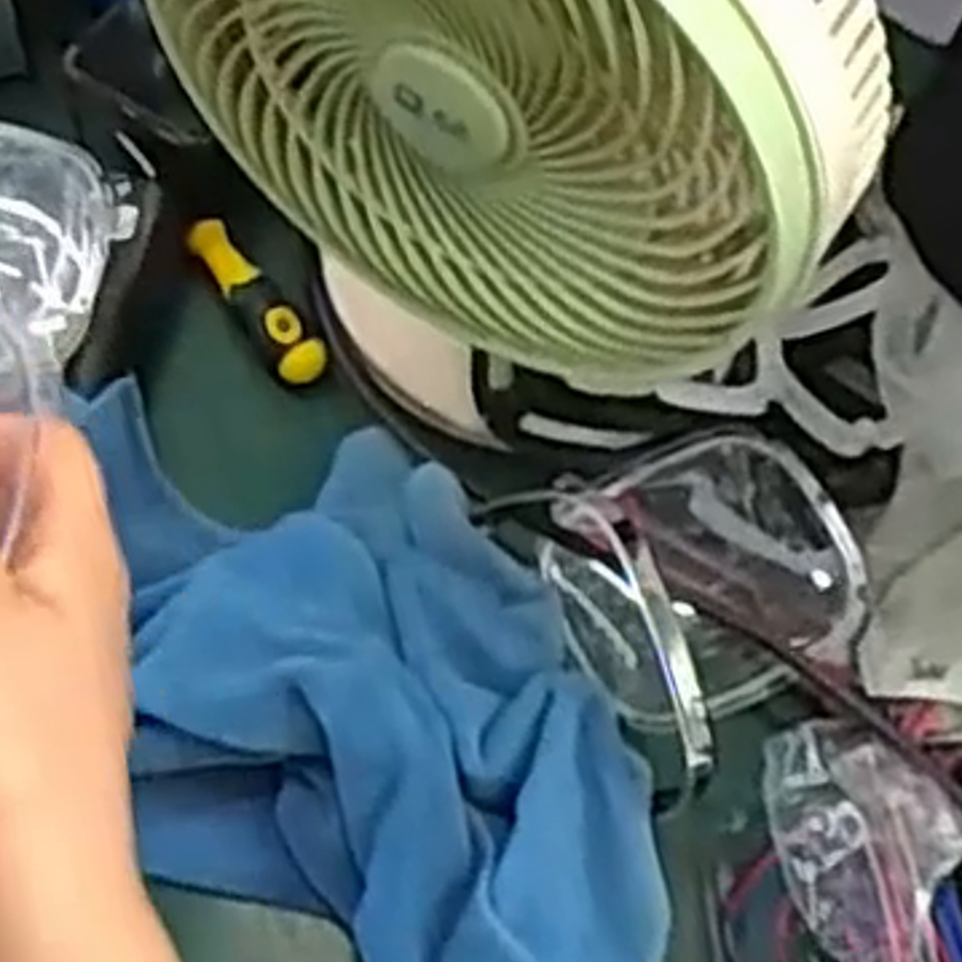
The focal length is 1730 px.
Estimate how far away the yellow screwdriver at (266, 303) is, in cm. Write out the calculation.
Edges: (190, 226), (319, 382)
Physical span across the line of sight ≈ 8.6 cm
Span in pixels = √((319 − 190)² + (382 − 226)²) = 202 px
Depth = focal length × physical span / span in pixels = 1730 × 8.6 / 202 = 73.7 cm
